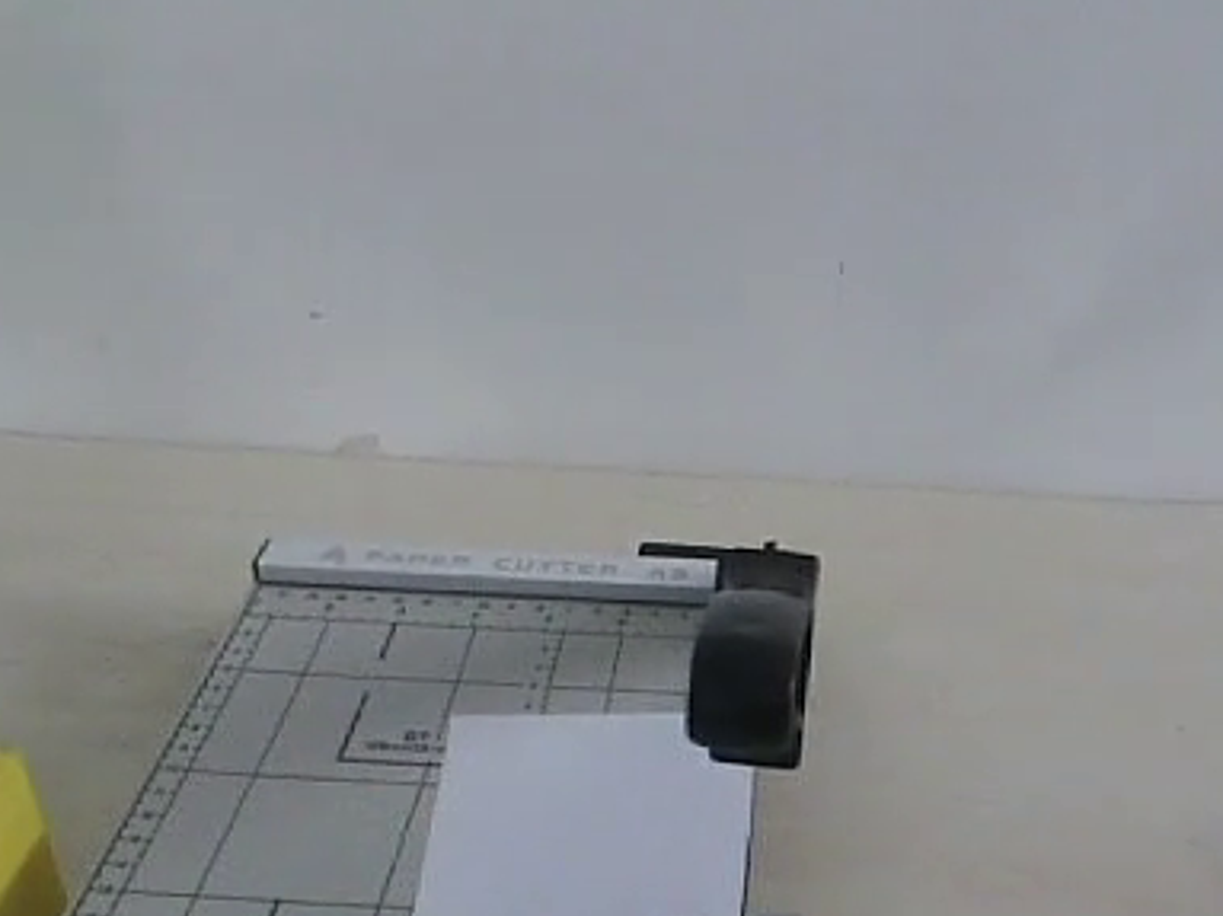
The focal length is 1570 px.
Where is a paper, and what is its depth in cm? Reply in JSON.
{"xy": [585, 828], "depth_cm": 45.7}
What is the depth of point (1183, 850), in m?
0.509
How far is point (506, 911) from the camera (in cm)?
42.9
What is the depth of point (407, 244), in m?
0.653
